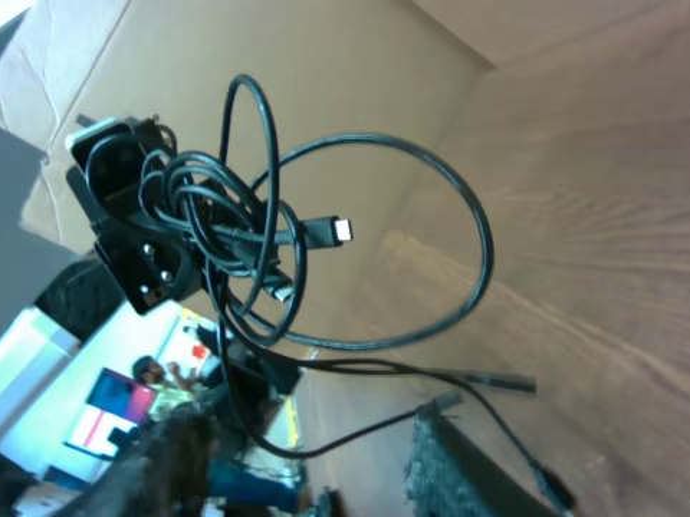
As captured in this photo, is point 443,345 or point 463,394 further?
point 443,345

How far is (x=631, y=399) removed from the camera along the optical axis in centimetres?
35.6

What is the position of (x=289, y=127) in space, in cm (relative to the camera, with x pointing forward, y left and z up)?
(96.9, 11.6, 27.4)

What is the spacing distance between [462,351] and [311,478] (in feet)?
1.215

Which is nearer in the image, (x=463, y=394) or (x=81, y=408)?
(x=463, y=394)

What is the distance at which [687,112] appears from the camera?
0.447m

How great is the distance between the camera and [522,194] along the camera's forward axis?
24.63 inches

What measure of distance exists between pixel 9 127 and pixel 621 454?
3.544ft

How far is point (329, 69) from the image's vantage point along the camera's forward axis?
96.5 centimetres

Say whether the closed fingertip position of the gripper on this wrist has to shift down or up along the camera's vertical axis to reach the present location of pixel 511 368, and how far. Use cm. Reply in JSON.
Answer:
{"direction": "down", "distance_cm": 7.7}

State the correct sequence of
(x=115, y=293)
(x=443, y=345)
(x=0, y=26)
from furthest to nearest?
1. (x=0, y=26)
2. (x=443, y=345)
3. (x=115, y=293)

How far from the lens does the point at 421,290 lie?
2.452 ft

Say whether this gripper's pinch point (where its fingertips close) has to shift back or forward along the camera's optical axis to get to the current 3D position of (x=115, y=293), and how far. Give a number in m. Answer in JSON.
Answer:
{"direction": "forward", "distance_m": 0.281}

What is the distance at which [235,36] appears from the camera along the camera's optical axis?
0.919m

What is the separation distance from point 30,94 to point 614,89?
98.5cm

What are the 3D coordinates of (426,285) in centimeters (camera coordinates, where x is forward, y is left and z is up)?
(74.1, -12.6, -4.2)

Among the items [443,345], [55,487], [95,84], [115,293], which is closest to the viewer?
[115,293]

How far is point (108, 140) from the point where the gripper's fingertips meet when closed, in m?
0.268

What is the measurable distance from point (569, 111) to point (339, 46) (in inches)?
20.23

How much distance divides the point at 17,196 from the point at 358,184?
305.1 cm

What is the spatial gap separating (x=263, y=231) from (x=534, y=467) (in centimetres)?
33.1

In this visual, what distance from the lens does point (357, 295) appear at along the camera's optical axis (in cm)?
99.7

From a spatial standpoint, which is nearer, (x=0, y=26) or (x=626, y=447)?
(x=626, y=447)

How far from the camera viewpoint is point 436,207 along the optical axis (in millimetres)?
855

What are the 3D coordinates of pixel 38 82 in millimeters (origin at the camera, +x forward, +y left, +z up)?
(866, 597, 343)

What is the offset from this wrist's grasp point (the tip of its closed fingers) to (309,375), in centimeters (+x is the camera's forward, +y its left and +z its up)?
(92.9, 7.2, -22.3)

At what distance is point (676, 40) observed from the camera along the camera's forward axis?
50.9cm
